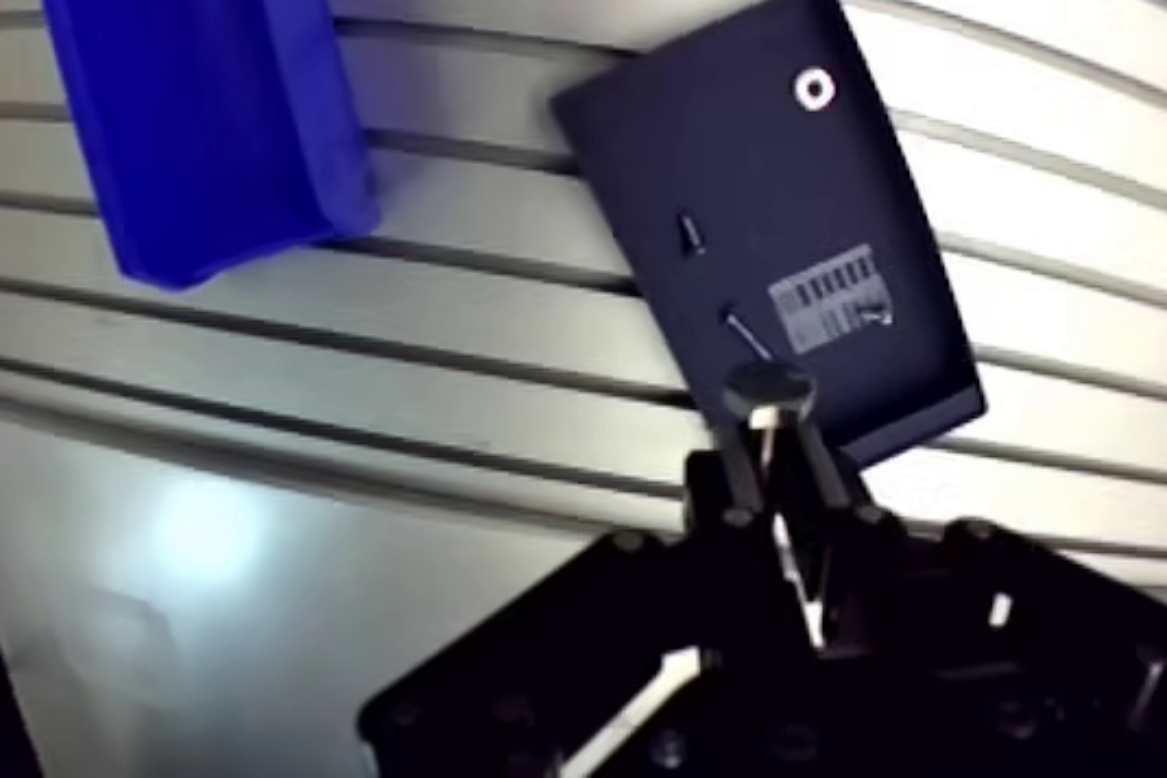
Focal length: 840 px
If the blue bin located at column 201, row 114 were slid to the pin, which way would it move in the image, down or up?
down

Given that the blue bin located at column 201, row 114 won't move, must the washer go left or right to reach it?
left

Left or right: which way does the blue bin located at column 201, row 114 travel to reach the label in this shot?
right

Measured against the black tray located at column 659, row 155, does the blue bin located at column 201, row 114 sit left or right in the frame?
left

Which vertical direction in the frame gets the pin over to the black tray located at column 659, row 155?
up

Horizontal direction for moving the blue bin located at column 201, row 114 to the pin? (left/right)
right

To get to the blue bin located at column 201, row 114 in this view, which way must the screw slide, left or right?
left

